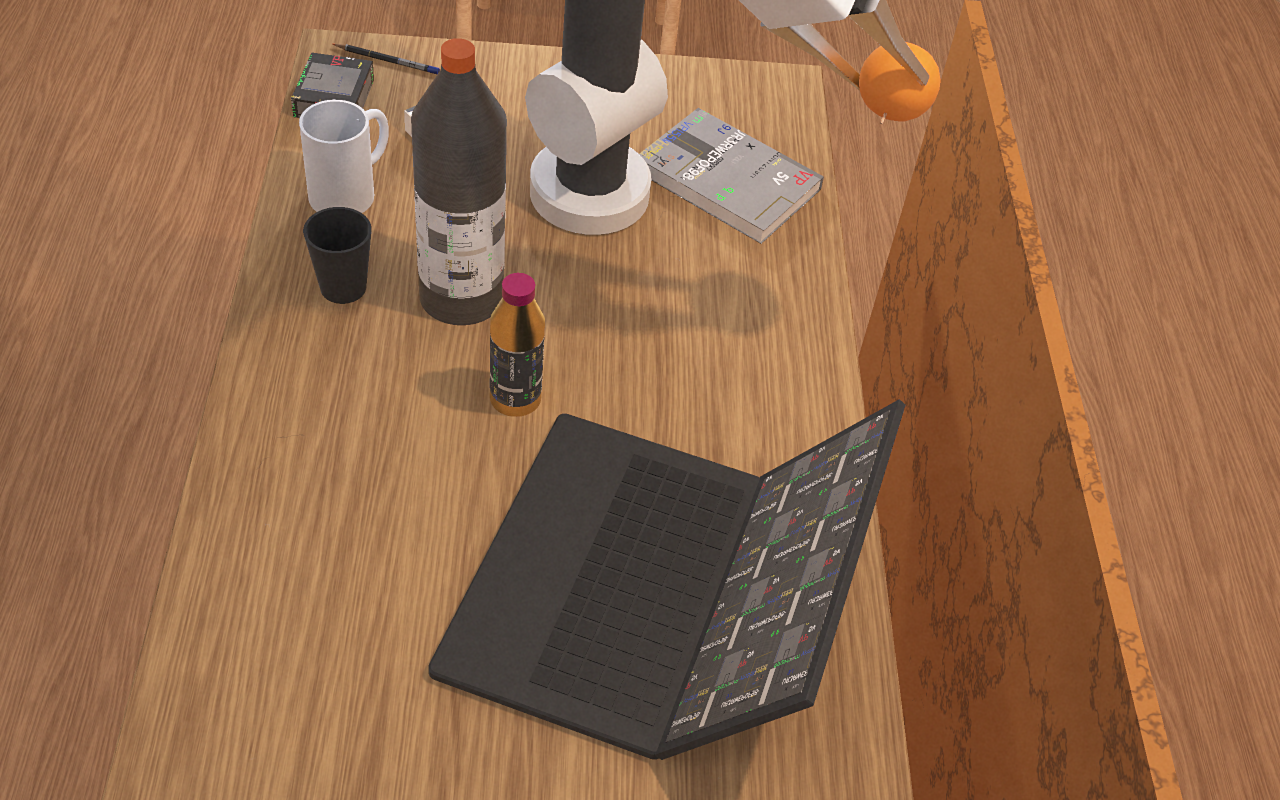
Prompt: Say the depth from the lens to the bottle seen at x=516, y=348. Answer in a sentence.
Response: The depth of the bottle seen at x=516, y=348 is 134 centimetres.

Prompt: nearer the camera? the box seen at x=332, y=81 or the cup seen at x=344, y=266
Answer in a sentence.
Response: When the box seen at x=332, y=81 and the cup seen at x=344, y=266 are compared by distance to the camera, the closer is the cup.

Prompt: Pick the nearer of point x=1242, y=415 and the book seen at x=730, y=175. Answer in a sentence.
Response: In this photo, of point x=1242, y=415 and the book seen at x=730, y=175, the one closer to the camera is the book seen at x=730, y=175.

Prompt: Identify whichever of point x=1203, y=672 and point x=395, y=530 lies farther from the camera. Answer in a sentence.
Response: Of point x=1203, y=672 and point x=395, y=530, the one with the larger depth is point x=1203, y=672.

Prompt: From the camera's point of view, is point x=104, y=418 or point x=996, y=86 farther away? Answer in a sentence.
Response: Of point x=996, y=86 and point x=104, y=418, the one farther from the camera is point x=104, y=418.

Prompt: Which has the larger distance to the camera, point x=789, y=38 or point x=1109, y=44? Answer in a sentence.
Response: Comparing point x=1109, y=44 and point x=789, y=38, the more distant object is point x=1109, y=44.

